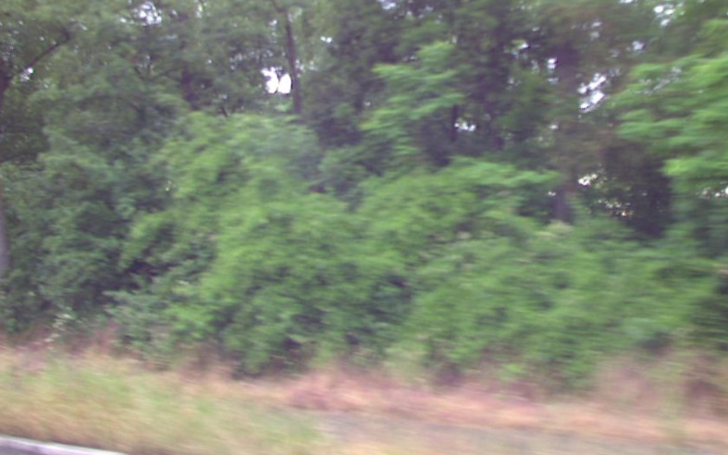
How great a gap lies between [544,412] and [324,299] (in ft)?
15.1

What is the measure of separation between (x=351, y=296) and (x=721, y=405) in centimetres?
581

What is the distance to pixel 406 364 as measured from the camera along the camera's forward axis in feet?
43.8

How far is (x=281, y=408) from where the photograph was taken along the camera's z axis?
40.7ft

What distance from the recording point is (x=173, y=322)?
14715 mm

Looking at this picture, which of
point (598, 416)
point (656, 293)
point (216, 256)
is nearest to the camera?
point (598, 416)

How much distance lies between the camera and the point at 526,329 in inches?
494

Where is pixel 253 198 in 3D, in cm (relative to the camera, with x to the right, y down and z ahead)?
(-193, -49, 1608)

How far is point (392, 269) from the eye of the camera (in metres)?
15.1

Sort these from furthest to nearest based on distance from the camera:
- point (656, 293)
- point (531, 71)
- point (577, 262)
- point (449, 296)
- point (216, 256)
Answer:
point (531, 71) > point (216, 256) > point (449, 296) > point (577, 262) > point (656, 293)

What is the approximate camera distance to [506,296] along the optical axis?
13.1m

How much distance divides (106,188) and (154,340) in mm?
4212

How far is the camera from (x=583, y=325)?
12.0 meters

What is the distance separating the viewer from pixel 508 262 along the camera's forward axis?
13430 mm

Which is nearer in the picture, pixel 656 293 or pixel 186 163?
pixel 656 293

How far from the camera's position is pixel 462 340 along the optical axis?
13.3 meters

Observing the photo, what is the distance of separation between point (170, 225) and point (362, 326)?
16.2 ft

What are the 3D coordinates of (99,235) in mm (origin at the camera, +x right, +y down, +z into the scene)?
(-5921, 169, 20451)

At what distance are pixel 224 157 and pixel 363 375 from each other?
5.42m

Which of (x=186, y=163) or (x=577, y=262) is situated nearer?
(x=577, y=262)

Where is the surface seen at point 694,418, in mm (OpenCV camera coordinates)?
(3827, 2155, 10792)

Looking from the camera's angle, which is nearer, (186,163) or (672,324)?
(672,324)

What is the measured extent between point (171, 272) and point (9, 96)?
2273 centimetres
